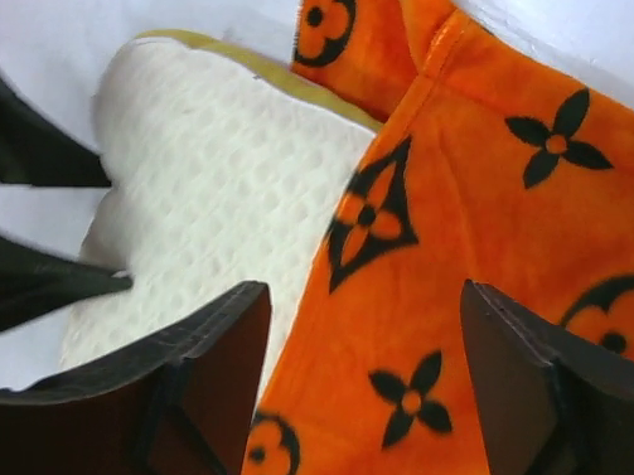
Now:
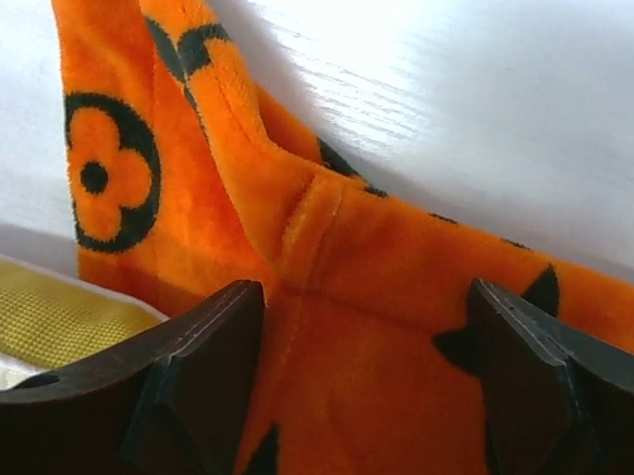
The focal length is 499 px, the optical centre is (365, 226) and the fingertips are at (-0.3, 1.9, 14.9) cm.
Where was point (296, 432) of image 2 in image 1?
[421, 142]
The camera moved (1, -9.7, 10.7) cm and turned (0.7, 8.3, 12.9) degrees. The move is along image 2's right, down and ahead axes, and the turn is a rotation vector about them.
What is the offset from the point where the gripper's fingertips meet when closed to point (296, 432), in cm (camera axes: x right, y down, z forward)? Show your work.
Same point in image 1: (421, 142)
Lens distortion: small
With the camera's turn undone = (421, 142) rotated by (-0.7, -8.3, -12.9) degrees = (330, 146)
Parallax in y = 146 − 432 = -286 px
Pixels from centre = 146 − 226 = -80 px
Depth = (focal length × move down − pixels from centre × move ahead) / parallax = (499 × (-9.7) − (-80) × 10.7) / (-286) = (-4840.3 − (-856)) / (-286) = -3984.3 / (-286) = 13.9 cm
Right of the camera = (x − centre x) × depth / focal length = (296 − 365) × 13.9 / 499 = -1.9 cm
Down from the camera = (y − centre y) × depth / focal length = (432 − 226) × 13.9 / 499 = 5.7 cm
From the fingertips = (right, down, depth) − fingertips = (-1.9, 5.7, 13.9) − (-0.3, 1.9, 14.9) = (-1.6, 3.8, -1.0) cm
Between the fingers? maybe
